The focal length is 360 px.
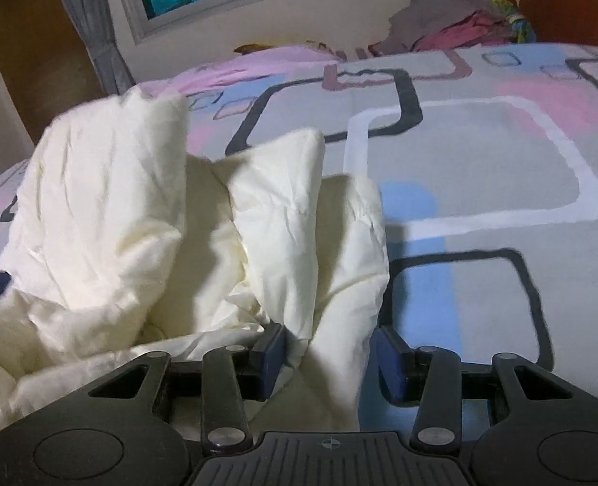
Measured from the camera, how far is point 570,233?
0.22 meters

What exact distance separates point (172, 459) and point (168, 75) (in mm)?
2202

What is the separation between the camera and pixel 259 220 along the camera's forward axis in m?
0.14

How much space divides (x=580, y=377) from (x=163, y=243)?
0.23 metres

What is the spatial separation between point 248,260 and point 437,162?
0.25m

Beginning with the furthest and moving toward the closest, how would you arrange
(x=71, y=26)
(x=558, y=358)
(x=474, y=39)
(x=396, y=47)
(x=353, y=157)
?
(x=71, y=26)
(x=396, y=47)
(x=474, y=39)
(x=353, y=157)
(x=558, y=358)

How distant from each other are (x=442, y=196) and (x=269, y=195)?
192mm

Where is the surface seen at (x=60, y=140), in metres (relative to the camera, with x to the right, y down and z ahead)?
(-0.134, -0.056, 0.160)

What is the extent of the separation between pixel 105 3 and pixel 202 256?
223.9cm

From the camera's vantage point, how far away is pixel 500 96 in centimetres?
39.8

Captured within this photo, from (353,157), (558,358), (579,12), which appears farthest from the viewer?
(579,12)

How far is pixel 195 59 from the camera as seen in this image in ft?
5.87

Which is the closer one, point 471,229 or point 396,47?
point 471,229

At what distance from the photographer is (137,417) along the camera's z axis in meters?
0.06

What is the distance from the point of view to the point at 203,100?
652mm

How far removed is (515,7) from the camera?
1140mm

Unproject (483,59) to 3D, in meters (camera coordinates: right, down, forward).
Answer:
(0.321, -0.333, 0.515)

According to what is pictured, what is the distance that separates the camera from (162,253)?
131mm

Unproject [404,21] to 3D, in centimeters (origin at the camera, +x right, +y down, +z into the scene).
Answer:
(45.1, -101.0, 134.9)

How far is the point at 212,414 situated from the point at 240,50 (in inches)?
69.56

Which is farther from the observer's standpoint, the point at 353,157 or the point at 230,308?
the point at 353,157

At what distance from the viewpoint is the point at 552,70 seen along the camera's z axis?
0.44 metres

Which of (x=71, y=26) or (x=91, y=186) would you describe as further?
(x=71, y=26)
